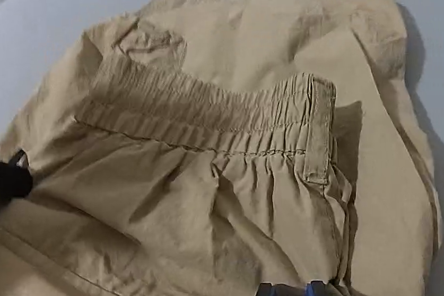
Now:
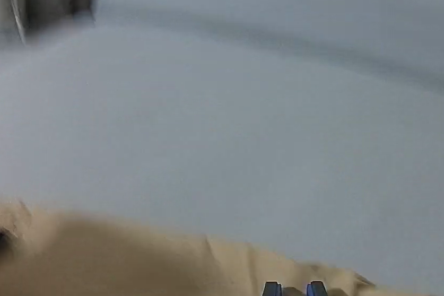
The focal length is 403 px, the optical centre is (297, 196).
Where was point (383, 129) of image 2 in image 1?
[407, 3]
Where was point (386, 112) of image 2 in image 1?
out of view
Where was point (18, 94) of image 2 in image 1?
[58, 0]
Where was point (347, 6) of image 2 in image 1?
out of view
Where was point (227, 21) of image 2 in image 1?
out of view
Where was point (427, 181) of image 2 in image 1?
out of view
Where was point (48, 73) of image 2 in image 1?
out of view
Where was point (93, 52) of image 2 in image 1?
out of view
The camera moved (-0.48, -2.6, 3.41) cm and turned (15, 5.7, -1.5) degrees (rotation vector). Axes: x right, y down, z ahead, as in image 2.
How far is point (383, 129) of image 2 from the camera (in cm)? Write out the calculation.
Same point in image 1: (407, 3)
Lens distortion: too large to triangulate
Depth by eye: about 35.5 cm
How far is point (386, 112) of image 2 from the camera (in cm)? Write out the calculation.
Same point in image 1: out of view, so can't triangulate
Depth by eye: about 37.9 cm
